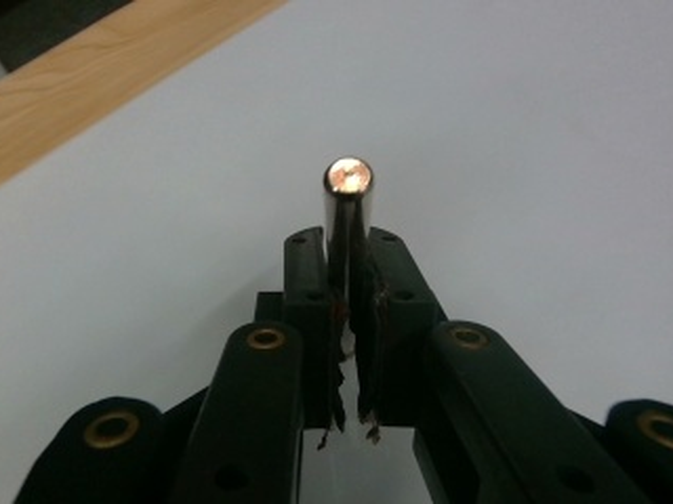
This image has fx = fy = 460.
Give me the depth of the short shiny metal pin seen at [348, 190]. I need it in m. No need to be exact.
0.07 meters
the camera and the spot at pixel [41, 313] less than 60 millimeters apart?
no
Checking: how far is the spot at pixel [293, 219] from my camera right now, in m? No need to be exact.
0.15 meters
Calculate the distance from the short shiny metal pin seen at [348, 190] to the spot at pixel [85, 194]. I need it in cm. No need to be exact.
12 centimeters
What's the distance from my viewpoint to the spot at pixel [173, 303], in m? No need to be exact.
0.14 meters
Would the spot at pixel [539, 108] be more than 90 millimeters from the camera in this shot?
yes
